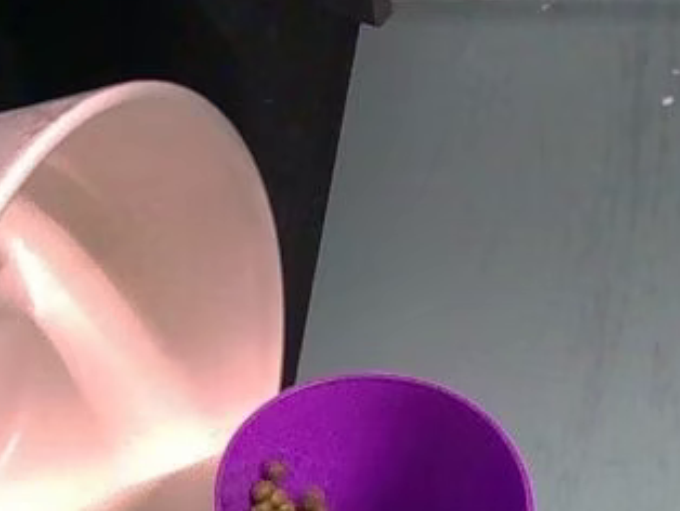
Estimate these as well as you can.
closer one (the spot at pixel 663,18, the spot at pixel 284,130) ... The spot at pixel 284,130
farther from viewpoint the spot at pixel 278,351 vs the spot at pixel 330,98 ... The spot at pixel 330,98
the spot at pixel 312,232/the spot at pixel 503,3 farther from lens ... The spot at pixel 503,3
the spot at pixel 89,364 depth value ... 23.5 cm
